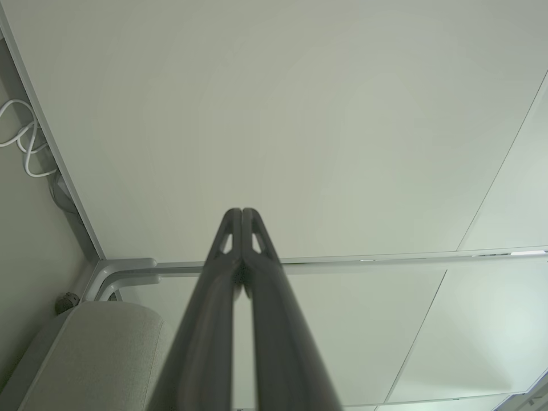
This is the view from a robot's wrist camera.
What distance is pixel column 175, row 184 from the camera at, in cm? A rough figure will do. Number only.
74
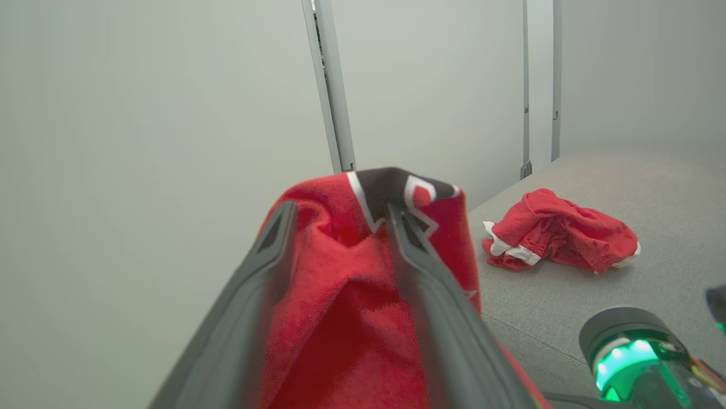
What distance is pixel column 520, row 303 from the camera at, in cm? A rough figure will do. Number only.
46
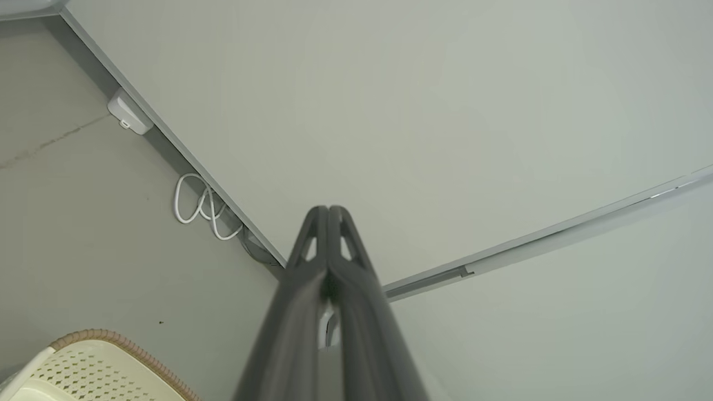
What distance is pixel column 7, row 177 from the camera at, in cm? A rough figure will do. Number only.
46
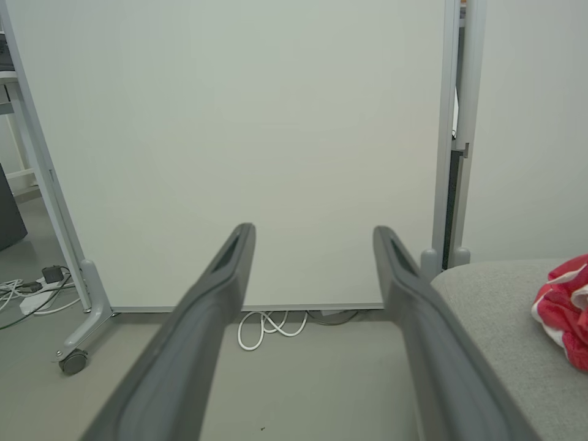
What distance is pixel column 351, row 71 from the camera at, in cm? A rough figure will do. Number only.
62
